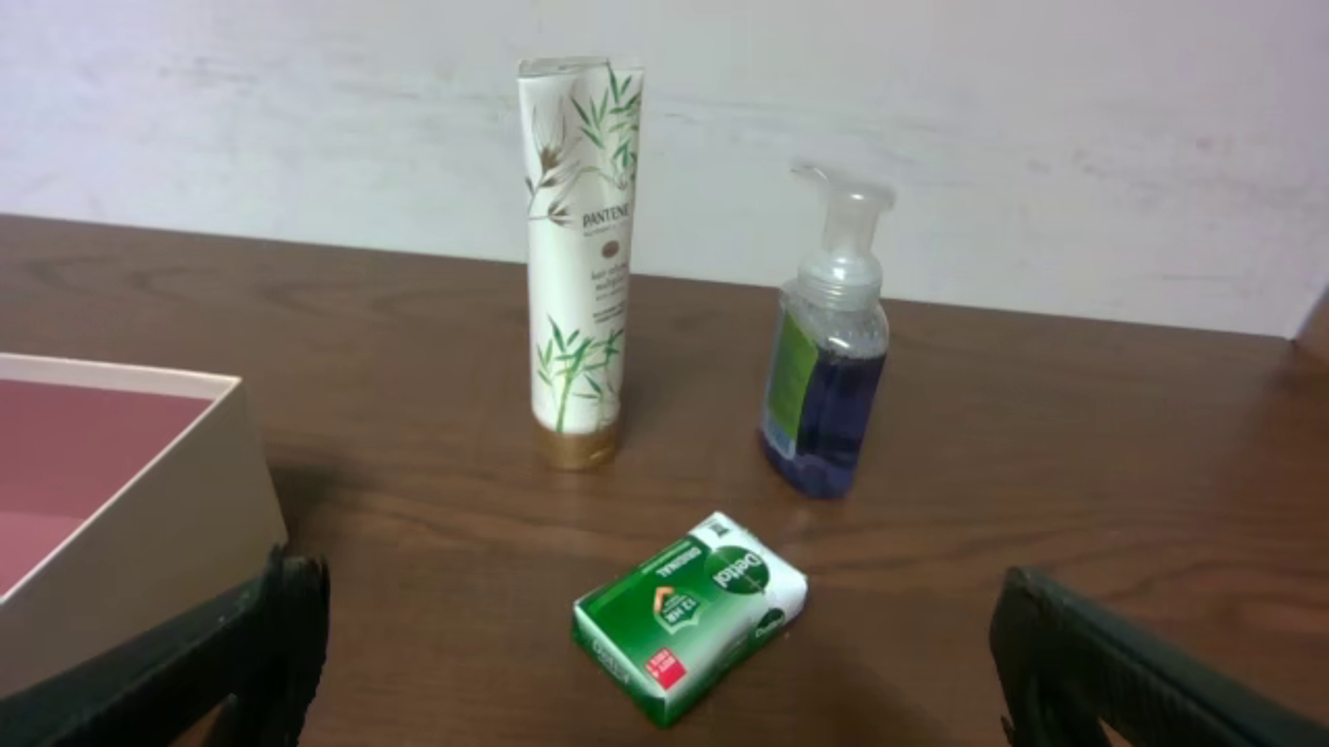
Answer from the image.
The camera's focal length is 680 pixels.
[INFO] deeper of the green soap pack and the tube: tube
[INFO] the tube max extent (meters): 0.21
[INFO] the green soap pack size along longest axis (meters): 0.09
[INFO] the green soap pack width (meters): 0.05
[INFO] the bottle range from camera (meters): 0.33
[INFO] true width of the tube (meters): 0.05
